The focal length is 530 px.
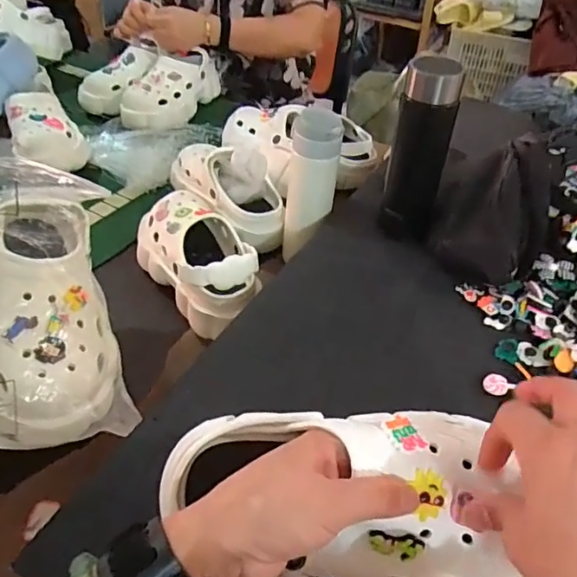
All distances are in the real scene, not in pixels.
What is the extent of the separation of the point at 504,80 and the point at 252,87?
1.609 m

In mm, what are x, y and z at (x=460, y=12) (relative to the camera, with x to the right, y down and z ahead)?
(770, -1236, 2361)

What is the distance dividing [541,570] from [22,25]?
130.3 cm

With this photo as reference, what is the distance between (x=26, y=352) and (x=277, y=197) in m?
0.440

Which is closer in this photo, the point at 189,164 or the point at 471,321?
the point at 471,321

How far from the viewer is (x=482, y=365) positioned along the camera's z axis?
0.521m

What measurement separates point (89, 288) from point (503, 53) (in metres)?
2.381

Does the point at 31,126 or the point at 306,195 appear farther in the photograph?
the point at 31,126

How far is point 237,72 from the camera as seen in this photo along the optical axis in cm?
128.1

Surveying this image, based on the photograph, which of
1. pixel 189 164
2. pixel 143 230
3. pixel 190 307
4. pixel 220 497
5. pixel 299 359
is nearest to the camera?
pixel 220 497

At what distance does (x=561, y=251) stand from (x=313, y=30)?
81.8cm

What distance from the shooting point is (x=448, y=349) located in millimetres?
539

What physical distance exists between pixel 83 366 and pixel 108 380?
0.037 m

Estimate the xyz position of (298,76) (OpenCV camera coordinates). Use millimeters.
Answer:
(26, -549, 1367)

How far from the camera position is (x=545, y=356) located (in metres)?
0.520

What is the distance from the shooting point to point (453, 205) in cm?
64.4

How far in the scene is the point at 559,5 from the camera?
2153mm

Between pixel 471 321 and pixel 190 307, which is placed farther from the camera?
pixel 190 307

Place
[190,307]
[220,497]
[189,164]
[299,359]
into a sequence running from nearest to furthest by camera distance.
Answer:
[220,497]
[299,359]
[190,307]
[189,164]

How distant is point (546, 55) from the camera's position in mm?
2229

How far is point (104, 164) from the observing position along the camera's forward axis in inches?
37.12

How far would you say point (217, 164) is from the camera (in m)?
0.797

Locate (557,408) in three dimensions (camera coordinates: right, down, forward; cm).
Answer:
(15.2, 6.8, 29.7)
